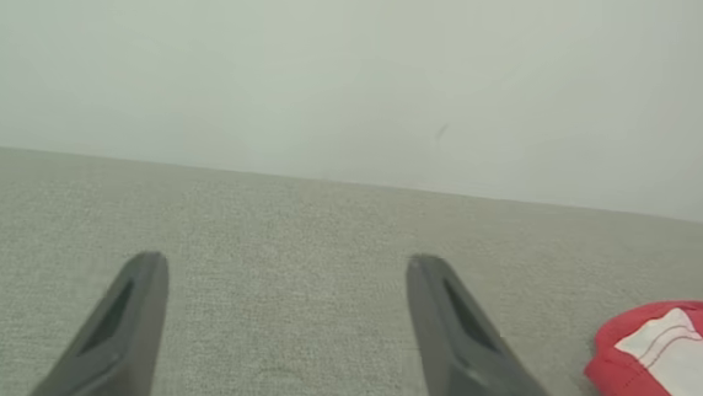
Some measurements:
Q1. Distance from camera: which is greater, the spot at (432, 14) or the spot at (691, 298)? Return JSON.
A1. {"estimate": "spot at (432, 14)"}

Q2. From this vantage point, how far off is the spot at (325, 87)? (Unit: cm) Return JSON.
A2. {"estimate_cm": 65.3}

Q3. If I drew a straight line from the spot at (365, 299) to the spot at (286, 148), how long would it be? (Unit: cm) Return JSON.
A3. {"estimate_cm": 36.6}

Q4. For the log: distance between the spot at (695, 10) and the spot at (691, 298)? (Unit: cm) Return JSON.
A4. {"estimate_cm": 41.5}

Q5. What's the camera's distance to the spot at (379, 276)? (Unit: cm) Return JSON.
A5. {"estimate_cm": 35.6}

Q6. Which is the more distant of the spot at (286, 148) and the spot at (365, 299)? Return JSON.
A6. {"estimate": "spot at (286, 148)"}

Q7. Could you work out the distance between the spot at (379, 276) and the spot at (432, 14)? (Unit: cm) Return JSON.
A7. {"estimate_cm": 37.7}

